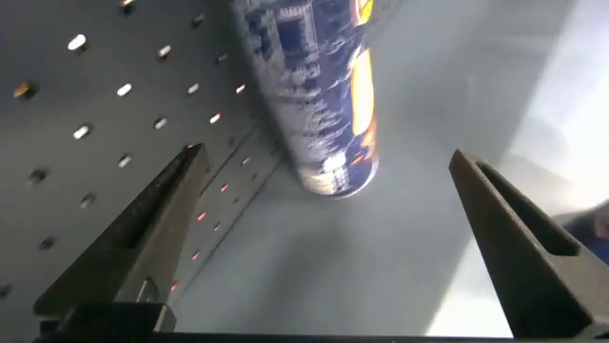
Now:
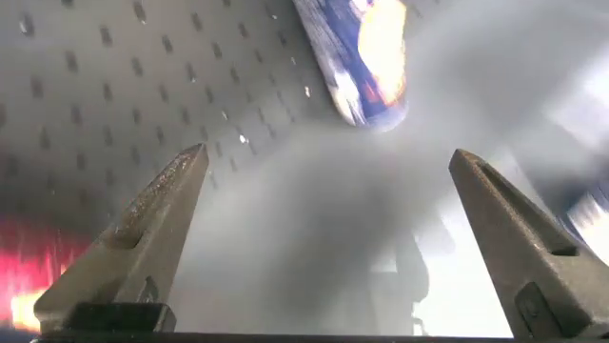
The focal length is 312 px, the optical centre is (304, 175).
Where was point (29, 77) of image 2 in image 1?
out of view
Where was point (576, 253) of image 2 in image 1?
on the gripper
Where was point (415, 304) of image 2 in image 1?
out of view
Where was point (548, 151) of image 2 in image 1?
[533, 191]
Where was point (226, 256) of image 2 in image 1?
out of view
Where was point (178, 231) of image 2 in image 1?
on the gripper
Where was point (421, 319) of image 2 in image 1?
out of view
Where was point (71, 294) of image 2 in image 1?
on the gripper
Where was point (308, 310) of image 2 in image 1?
out of view
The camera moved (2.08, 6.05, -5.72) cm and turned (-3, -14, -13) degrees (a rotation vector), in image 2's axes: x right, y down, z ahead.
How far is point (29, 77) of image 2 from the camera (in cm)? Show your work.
Match in image 1: out of view, so can't triangulate
Estimated depth ≈ 17.6 cm
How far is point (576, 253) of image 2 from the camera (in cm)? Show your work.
Match in image 1: it moves with the camera, so can't triangulate
Estimated depth ≈ 7.8 cm
